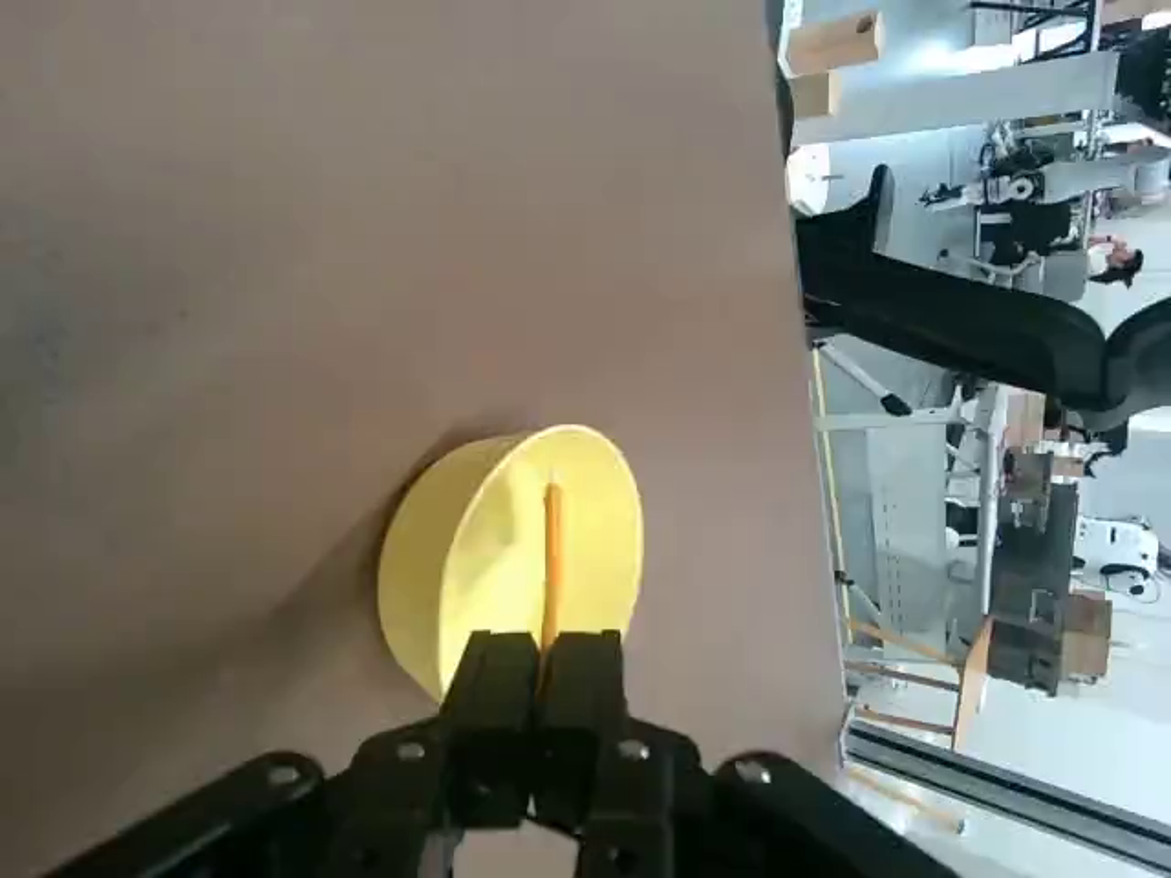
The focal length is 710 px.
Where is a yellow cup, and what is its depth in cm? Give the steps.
Location: (478, 549)
Opposite edges: (375, 600), (641, 505)
Span in pixels = √((641 - 375)² + (600 - 505)²) = 282 px
Actual span ≈ 11.4 cm
Distance from the camera = focal length · actual span / span in pixels = 710 · 11.4 / 282 = 28.7 cm
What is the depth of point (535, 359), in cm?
30.6
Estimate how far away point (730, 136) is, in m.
0.43
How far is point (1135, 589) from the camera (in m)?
3.20
